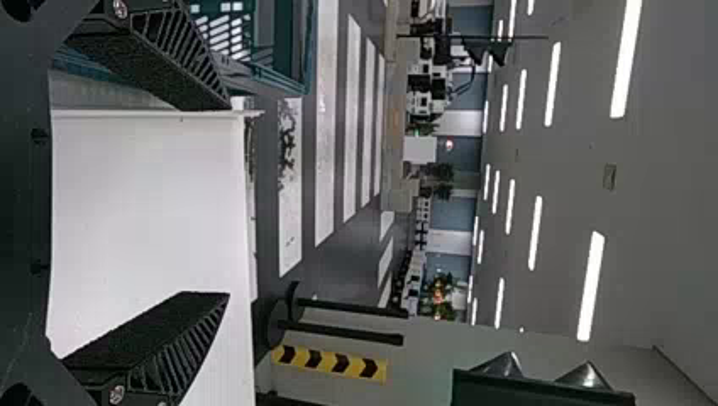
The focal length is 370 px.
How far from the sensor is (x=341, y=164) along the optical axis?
3924 millimetres

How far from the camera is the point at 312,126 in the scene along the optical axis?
2976mm

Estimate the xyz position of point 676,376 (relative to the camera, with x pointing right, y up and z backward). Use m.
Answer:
(2.045, -1.132, -2.350)

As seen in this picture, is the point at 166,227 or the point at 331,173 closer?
the point at 166,227

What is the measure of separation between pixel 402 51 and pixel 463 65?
206.31 inches

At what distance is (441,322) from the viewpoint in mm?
2965

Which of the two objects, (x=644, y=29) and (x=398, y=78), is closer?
(x=644, y=29)

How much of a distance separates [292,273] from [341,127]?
1.691m

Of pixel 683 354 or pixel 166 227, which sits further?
pixel 683 354

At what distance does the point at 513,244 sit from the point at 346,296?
4522mm

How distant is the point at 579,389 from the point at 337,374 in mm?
1452

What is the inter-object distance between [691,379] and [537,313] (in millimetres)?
3412

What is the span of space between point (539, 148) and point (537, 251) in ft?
5.817

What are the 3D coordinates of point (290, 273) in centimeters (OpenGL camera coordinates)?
(-51.5, -54.1, -275.5)

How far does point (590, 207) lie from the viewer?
400.7 cm

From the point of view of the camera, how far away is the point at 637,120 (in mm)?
3171

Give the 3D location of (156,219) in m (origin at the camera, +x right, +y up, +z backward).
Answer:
(-0.227, -0.020, -0.409)

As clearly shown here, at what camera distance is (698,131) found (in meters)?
2.414

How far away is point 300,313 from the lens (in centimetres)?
293.7

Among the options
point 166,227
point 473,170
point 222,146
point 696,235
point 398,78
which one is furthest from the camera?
point 473,170

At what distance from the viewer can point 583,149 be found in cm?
431.2

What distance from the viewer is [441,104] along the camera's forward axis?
941.7cm

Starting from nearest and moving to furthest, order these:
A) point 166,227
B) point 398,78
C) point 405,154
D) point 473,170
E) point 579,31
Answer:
point 166,227 → point 579,31 → point 398,78 → point 405,154 → point 473,170
